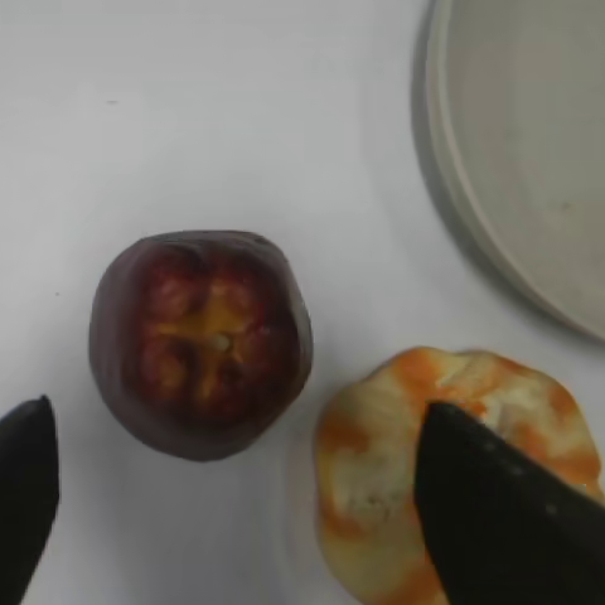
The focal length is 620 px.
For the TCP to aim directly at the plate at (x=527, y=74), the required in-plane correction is 12.8 cm right and 6.2 cm up.
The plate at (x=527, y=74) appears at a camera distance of 27.1 cm.
